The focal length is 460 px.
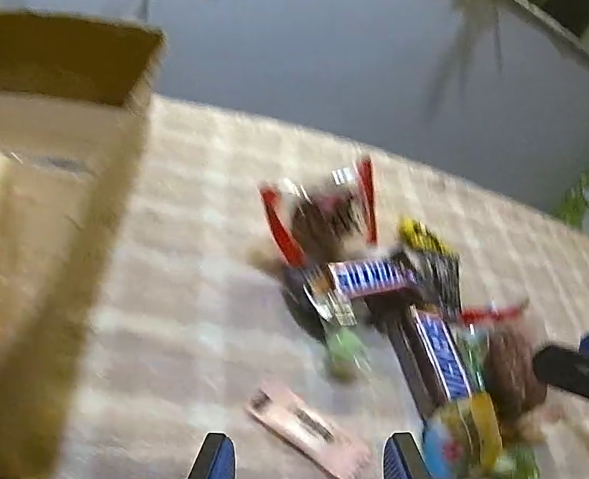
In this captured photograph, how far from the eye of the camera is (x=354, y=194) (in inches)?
9.71

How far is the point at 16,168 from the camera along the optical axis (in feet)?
0.711

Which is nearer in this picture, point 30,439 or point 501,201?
point 30,439

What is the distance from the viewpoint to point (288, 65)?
2.324ft

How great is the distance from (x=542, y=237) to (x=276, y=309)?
310 millimetres

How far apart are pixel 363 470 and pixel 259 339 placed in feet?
0.238

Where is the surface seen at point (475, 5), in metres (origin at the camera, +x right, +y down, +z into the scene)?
(0.288, -0.402, 0.650)

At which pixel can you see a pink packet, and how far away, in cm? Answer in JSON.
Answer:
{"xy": [312, 430], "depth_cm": 17.2}

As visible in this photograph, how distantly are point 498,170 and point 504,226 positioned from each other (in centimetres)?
57.6

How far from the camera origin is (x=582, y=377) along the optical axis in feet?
0.498

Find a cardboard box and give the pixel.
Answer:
[73,250]

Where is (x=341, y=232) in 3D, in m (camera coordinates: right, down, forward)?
(0.024, -0.004, 0.236)

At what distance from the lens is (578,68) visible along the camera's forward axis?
723mm

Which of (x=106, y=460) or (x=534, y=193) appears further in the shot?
(x=534, y=193)

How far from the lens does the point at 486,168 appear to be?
2.881 ft

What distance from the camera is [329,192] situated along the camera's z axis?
0.783 feet

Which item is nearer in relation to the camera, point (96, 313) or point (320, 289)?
point (96, 313)

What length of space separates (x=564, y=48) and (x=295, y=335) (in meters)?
0.809

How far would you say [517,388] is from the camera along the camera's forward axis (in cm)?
20.0
